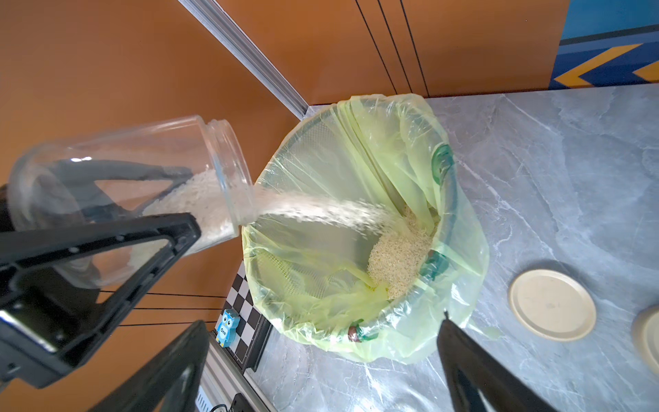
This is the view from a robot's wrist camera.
The along-axis distance from the fingertips to the bag at (399, 250) works out to 26.4 cm.
The lateral offset of the bag at (399, 250) from the gripper fingertips is 13.1 cm right.
